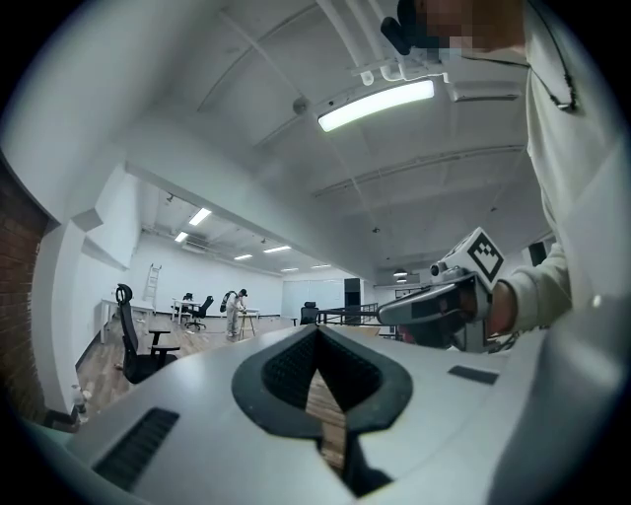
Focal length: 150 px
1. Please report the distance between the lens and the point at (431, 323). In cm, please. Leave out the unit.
14.0
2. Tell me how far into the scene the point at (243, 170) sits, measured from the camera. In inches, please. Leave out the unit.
69.1
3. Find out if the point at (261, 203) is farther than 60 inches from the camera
Yes
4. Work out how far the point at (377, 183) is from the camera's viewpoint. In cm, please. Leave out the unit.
287.9
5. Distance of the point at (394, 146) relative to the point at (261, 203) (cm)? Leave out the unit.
232.6
